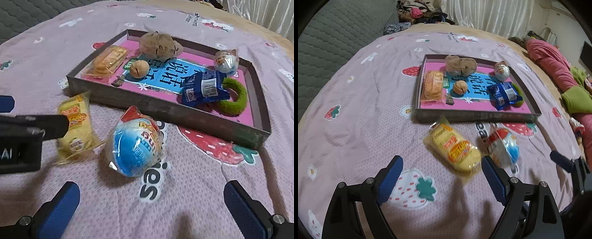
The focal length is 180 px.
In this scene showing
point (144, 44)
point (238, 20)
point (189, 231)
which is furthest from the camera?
point (238, 20)

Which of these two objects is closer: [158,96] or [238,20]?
[158,96]

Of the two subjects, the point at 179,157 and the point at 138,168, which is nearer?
the point at 138,168

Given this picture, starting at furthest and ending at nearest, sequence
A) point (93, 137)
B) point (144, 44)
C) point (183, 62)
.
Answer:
point (183, 62), point (144, 44), point (93, 137)

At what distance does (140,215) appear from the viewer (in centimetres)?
13.6

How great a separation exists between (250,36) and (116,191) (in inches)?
31.77

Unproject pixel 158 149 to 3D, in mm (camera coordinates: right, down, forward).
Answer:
(11, 27, 159)

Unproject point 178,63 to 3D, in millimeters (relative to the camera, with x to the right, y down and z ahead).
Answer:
(64, -115, 340)

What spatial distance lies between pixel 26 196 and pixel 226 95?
266 mm

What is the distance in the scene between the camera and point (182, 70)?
32.1 centimetres

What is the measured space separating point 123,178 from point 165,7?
0.86 meters

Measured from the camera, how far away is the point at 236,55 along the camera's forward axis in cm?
29.7

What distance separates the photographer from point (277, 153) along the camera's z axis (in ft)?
0.64

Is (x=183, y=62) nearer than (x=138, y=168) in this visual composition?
No

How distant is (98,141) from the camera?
169mm

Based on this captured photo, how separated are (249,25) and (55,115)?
1316 mm

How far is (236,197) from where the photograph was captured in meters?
0.09

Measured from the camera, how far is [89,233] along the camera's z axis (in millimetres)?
119

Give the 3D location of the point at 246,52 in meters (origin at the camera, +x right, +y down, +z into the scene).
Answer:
(0.286, -0.202, 0.426)

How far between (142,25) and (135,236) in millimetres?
518

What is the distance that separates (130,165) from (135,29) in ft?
1.42

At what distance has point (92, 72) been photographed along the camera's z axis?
27.4cm

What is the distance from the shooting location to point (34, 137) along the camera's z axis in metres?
0.07
